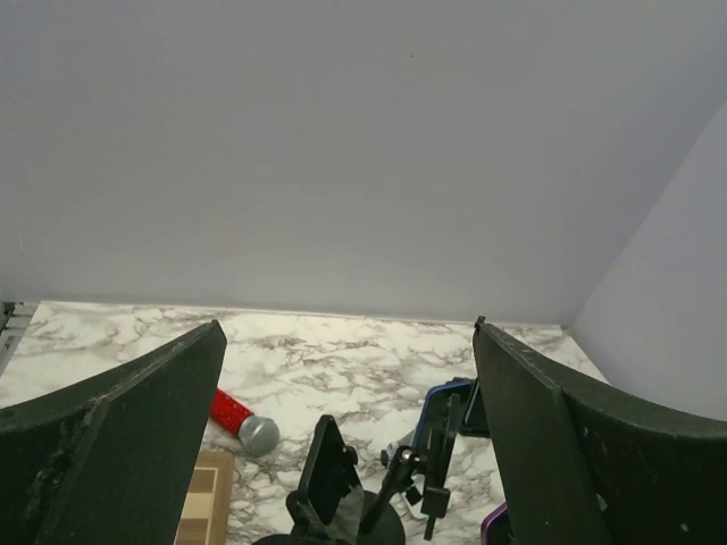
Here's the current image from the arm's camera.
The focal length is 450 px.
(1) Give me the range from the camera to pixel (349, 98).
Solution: Approx. 0.667 meters.
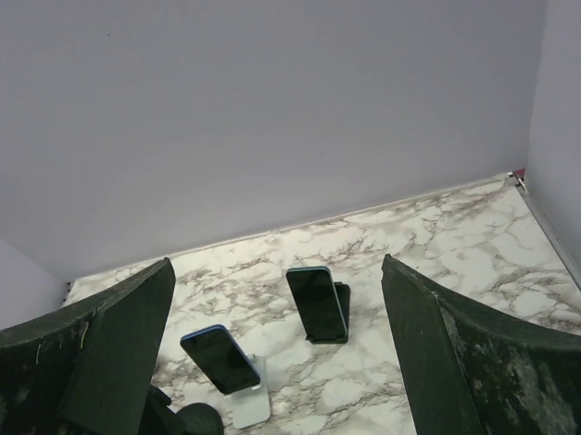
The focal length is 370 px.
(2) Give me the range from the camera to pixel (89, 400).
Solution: Approx. 0.088 meters.
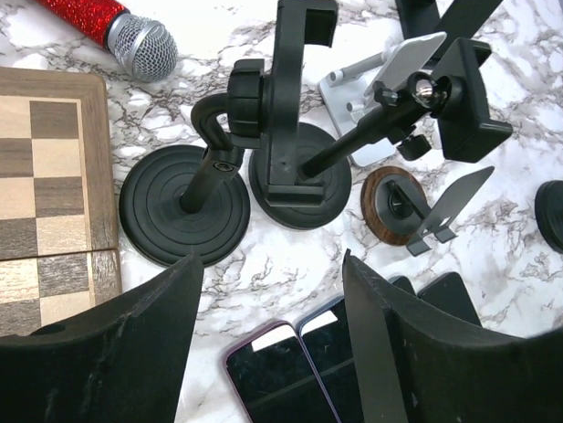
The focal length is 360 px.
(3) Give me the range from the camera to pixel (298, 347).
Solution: Approx. 0.327 meters.
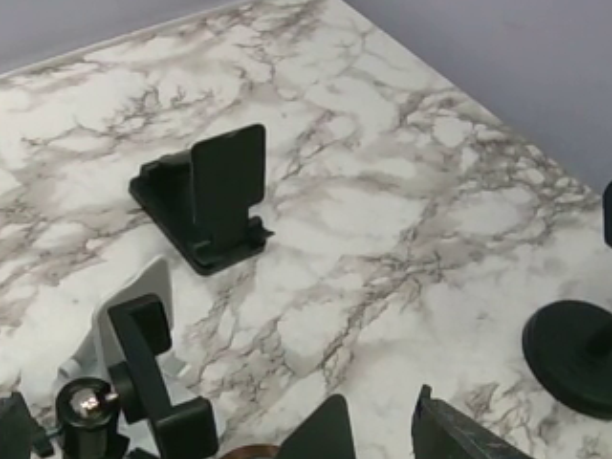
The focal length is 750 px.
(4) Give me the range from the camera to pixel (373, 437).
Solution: Approx. 0.533 meters.
